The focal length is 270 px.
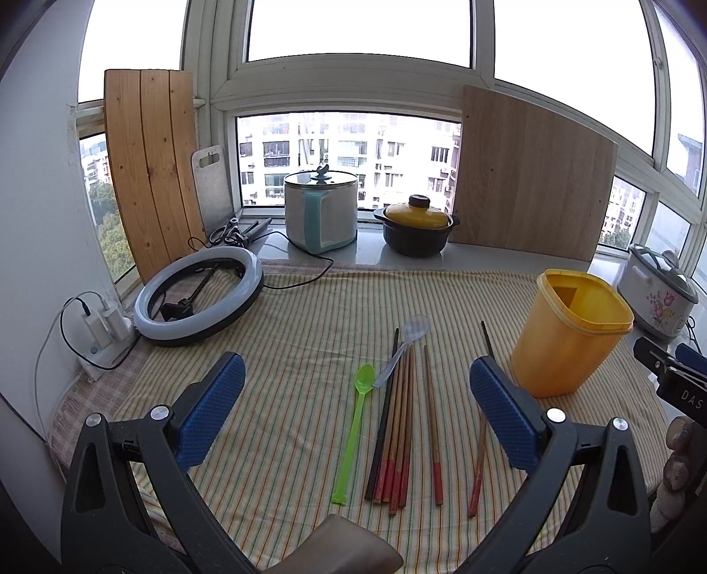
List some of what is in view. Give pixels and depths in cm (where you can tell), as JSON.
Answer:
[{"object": "empty yellow plastic tub", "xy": [570, 334], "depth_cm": 21.0}, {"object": "green plastic spoon", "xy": [356, 424], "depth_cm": 25.9}, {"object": "clear spoon", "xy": [404, 347]}, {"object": "striped cloth", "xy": [287, 345], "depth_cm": 35.4}, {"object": "yellow-lidded casserole", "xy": [416, 222], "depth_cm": 55.5}, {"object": "steel pot", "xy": [321, 210], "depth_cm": 50.7}]

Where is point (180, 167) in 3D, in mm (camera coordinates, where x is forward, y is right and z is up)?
(476, -382, 246)

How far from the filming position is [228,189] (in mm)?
689

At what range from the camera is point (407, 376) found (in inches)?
12.37

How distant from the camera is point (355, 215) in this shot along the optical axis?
60.9cm

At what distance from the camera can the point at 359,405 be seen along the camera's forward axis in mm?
278

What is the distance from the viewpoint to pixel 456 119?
1.877 ft

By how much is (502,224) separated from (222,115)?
2.652 ft

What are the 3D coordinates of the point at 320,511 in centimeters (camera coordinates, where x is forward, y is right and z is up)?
(17.7, -3.1, -20.9)

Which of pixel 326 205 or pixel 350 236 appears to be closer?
pixel 326 205

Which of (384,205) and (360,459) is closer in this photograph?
(360,459)

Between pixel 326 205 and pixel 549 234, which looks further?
pixel 549 234

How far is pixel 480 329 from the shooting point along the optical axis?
0.393 meters

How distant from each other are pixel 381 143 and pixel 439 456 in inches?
27.54

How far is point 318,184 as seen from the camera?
0.511 meters

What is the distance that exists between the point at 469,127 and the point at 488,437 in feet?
2.043

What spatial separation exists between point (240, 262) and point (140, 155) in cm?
29.7

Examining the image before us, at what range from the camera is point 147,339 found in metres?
0.311
